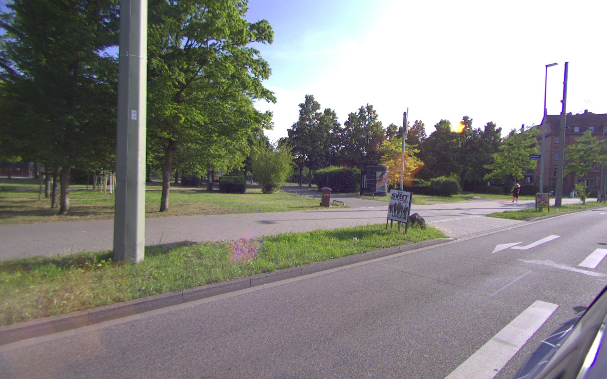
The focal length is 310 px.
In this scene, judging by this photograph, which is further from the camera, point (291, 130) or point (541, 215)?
point (291, 130)

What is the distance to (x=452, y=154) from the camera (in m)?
51.9

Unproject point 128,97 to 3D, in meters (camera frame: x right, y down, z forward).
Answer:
(-2.64, -1.31, 4.85)

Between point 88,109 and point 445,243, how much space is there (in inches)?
396

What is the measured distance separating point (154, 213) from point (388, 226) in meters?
7.48

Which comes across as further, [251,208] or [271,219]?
[251,208]

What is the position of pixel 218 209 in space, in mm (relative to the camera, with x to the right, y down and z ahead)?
(-3143, 897, 12257)

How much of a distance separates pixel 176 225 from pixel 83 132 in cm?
402

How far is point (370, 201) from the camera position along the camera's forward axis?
2026 cm

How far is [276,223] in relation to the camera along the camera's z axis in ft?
30.7

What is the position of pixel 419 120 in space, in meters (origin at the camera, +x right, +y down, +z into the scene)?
(20.73, -10.86, 54.03)

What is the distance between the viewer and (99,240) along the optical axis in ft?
20.5

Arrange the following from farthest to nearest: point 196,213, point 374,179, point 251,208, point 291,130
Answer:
point 291,130
point 374,179
point 251,208
point 196,213

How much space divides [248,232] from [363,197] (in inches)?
690

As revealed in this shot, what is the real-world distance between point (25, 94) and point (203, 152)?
17.0ft

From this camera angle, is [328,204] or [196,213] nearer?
[196,213]

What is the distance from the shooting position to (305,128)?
49788 mm

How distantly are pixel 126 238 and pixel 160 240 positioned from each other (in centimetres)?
157

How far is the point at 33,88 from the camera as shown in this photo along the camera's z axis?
26.0ft

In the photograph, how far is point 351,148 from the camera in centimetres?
5098

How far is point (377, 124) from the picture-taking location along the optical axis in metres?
48.9

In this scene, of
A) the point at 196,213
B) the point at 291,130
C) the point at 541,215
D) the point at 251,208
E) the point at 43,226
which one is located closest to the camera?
the point at 43,226

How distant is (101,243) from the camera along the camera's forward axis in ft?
19.6
